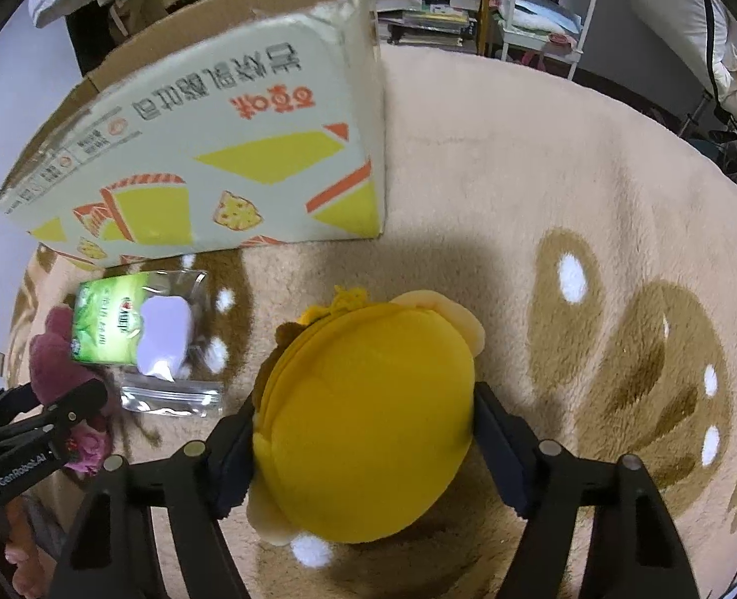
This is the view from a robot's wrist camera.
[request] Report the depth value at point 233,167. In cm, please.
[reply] 10 centimetres
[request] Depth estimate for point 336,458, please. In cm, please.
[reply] 8 centimetres
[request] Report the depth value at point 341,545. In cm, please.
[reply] 11 centimetres
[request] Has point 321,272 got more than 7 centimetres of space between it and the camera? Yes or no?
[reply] Yes
